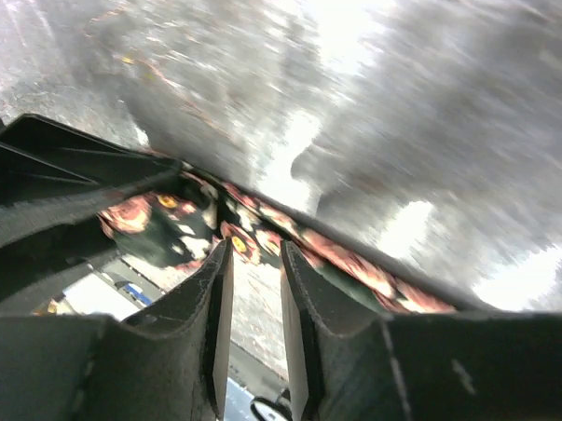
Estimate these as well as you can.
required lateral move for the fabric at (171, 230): left
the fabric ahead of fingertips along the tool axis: 1.4 cm
